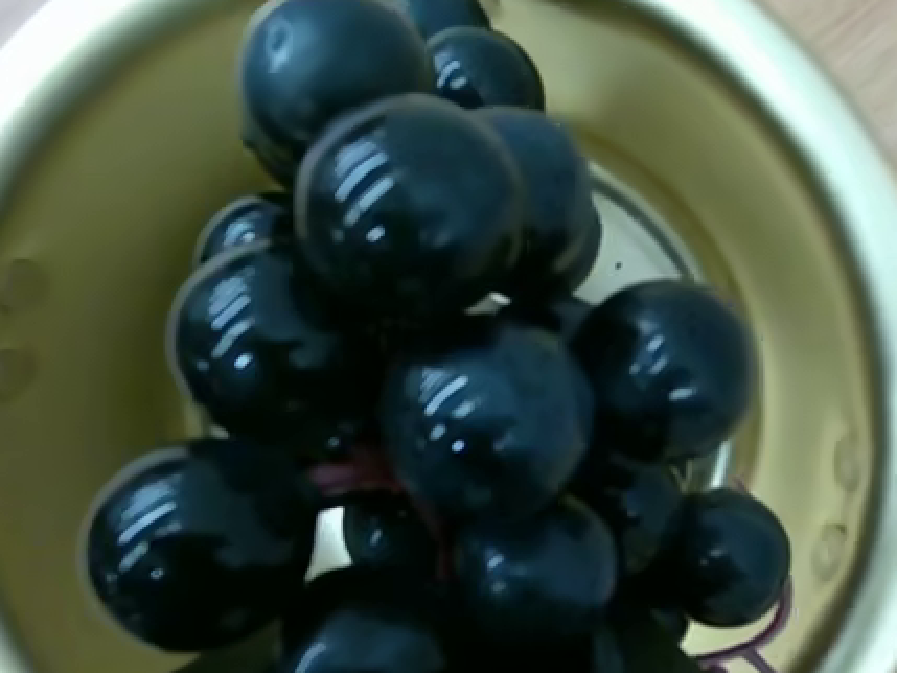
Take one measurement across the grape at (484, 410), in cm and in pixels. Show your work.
Real size ~ 1.8 cm
Opposite edges: (458, 348), (528, 513)
Size in pixels = sqrt((528 - 458)**2 + (513 - 348)**2) = 179 px
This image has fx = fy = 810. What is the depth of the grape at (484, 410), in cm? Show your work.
Distance from the camera = focal length * real size / size in pixels = 810 * 1.8 / 179 = 8.1 cm
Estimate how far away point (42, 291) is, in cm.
14.2
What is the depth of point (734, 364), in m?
0.09
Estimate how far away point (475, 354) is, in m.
0.08
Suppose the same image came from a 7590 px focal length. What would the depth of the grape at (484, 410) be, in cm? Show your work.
Distance from the camera = focal length * real size / size in pixels = 7590 * 1.8 / 179 = 76.3 cm
